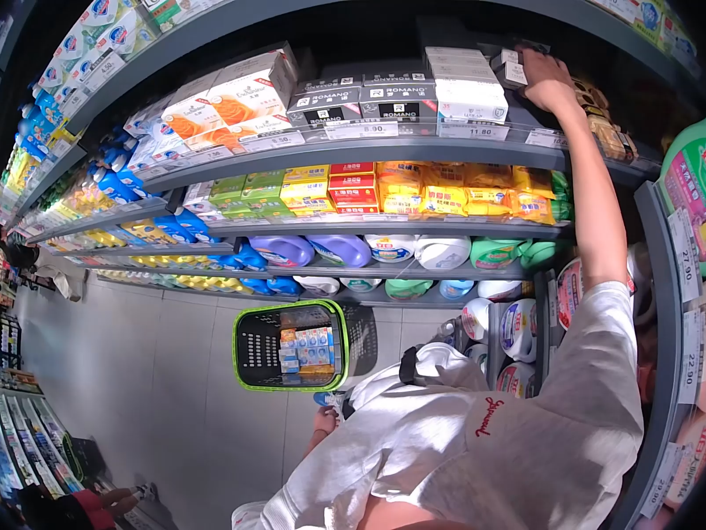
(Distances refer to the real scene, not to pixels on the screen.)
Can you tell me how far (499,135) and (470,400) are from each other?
34.6 centimetres

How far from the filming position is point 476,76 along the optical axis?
28.8 centimetres

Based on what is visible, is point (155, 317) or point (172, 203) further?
point (155, 317)

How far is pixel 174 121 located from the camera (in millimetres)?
311

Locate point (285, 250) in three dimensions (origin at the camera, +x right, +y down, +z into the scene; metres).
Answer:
(-0.233, -0.050, 0.918)

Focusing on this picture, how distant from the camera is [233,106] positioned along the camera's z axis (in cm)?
29.9

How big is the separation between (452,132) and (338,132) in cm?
16.0

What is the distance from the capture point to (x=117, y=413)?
4.315 feet

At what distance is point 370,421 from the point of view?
37.1 cm

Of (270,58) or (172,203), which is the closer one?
(270,58)

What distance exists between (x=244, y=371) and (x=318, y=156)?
1002mm

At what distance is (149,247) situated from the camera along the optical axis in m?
0.930

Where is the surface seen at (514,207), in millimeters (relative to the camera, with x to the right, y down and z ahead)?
(351, -122, 503)

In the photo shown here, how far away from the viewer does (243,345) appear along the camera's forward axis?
1.143 meters

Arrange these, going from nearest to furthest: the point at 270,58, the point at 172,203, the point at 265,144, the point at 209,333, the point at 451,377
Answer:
the point at 270,58
the point at 265,144
the point at 451,377
the point at 172,203
the point at 209,333

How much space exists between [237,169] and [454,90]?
496 mm

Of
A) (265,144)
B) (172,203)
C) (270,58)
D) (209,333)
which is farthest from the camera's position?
(209,333)

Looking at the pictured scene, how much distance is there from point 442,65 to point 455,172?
0.886ft

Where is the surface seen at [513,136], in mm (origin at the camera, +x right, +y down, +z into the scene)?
(242, -189, 321)

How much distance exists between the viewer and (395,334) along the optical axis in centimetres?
140.3

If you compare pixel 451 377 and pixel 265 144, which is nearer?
pixel 265 144

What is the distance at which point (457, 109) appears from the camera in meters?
0.290

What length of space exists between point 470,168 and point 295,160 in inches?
14.74
